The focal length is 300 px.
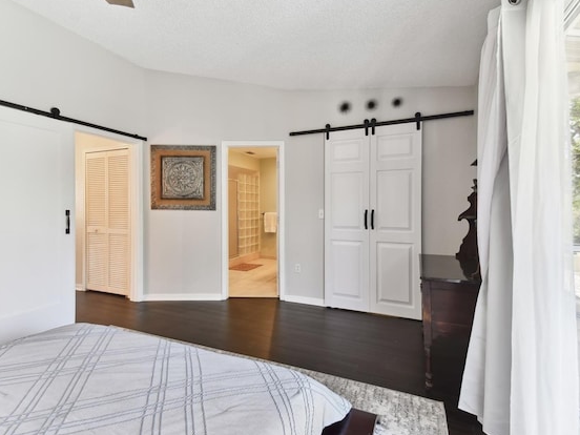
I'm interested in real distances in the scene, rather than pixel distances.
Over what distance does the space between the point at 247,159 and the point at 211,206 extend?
3.12 meters

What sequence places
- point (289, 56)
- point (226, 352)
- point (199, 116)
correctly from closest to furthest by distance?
1. point (226, 352)
2. point (289, 56)
3. point (199, 116)

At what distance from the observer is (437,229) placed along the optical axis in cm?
326

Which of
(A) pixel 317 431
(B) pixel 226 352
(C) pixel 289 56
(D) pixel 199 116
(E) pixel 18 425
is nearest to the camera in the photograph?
(E) pixel 18 425

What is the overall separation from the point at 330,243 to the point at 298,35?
2.21 metres

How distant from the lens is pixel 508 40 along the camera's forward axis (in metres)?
1.40

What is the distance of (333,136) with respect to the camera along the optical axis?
143 inches

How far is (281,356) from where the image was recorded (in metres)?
2.34

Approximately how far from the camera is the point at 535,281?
128 centimetres

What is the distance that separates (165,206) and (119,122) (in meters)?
1.10

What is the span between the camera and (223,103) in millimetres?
3786

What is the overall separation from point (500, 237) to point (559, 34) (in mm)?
879

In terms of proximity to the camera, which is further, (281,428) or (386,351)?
(386,351)

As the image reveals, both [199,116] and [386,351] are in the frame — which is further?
[199,116]

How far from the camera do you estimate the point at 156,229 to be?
3.78 meters

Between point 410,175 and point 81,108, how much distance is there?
3.48m

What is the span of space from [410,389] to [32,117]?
356 cm

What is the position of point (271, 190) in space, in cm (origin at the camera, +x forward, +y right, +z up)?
(724, -46, 65)

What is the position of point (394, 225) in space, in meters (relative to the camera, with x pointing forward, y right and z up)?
(3.36, 1.16, -0.09)

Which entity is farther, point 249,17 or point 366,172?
point 366,172

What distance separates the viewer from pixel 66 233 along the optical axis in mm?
2742

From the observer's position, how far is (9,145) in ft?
7.56

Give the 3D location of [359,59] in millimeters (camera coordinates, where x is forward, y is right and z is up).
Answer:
(2913, 674, 1537)
